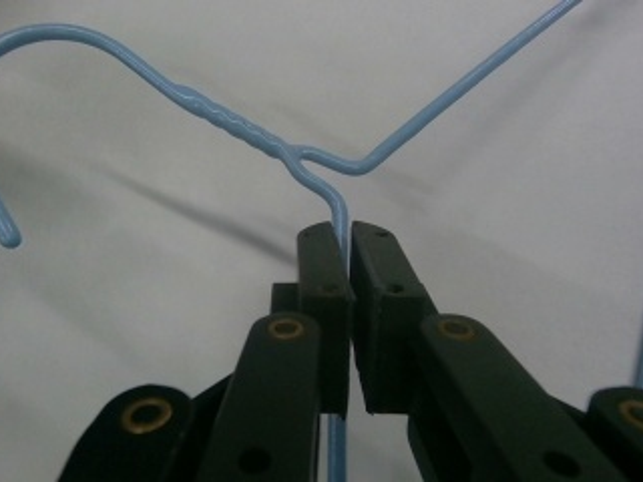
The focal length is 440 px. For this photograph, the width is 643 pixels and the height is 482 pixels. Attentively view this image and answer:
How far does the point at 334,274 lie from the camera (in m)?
0.084

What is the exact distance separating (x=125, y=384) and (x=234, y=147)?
99mm

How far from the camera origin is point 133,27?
21.7cm

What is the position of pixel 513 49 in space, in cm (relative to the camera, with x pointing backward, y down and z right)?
(-18.2, -7.9, 7.8)

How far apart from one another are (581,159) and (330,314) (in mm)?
130

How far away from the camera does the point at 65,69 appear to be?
210 millimetres

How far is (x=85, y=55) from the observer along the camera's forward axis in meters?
0.213

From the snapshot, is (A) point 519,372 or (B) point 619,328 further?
(B) point 619,328

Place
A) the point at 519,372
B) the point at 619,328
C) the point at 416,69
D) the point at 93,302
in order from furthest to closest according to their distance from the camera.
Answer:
1. the point at 416,69
2. the point at 93,302
3. the point at 619,328
4. the point at 519,372

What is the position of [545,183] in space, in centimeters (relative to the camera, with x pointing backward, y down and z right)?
(-15.7, -2.0, 7.9)

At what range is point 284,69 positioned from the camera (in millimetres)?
193

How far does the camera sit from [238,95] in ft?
0.625

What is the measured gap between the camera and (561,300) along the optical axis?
141 millimetres

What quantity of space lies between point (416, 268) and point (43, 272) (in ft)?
0.470

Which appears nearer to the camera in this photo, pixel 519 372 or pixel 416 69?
pixel 519 372

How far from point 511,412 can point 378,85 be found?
0.155 m

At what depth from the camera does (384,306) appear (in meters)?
0.075

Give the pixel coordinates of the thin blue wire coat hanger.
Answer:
[238, 125]
